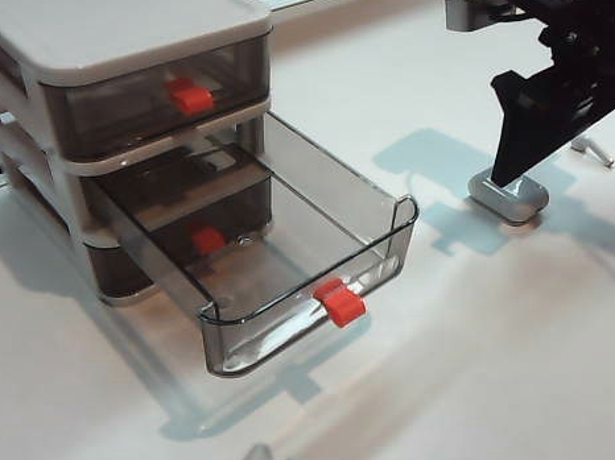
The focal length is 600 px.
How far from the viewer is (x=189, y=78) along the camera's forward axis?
0.322 m

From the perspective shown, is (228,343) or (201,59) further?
(201,59)

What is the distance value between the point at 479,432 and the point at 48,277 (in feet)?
0.927

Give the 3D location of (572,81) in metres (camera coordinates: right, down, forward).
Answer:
(0.161, -0.091, 0.363)

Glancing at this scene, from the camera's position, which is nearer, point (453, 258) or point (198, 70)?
point (198, 70)

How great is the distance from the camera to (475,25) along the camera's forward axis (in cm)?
41.8

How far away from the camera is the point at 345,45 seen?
68.4 cm

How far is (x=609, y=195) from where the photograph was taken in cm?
48.1

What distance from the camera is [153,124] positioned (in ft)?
1.058

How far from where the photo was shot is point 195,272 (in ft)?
1.317

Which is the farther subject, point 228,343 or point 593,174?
point 593,174

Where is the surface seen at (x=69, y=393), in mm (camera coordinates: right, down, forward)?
(-129, 89, 329)

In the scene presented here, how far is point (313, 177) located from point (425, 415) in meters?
0.152

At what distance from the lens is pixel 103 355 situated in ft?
1.143

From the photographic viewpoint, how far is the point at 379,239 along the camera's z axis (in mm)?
290

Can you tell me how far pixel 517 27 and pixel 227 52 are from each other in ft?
1.765

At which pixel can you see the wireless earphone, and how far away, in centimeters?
(594, 149), 52.3 centimeters

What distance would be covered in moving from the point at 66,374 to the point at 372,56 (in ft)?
1.555

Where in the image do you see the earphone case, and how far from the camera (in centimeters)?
[506,198], 44.5 centimeters
